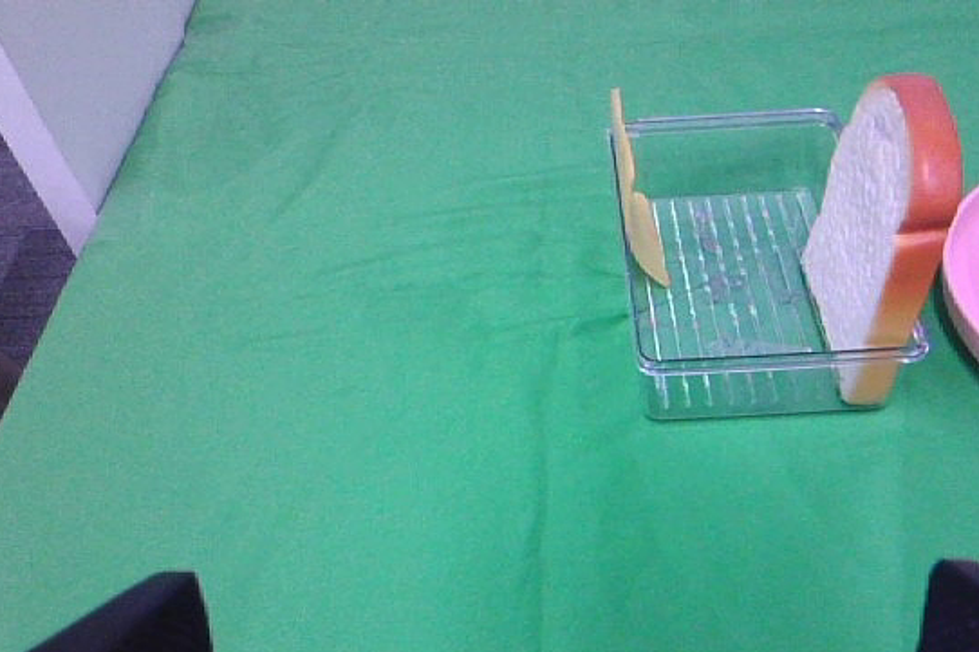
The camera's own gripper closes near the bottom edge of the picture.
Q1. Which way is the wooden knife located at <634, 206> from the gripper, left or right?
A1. Right

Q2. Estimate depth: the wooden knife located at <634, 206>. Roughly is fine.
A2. 0.48 m

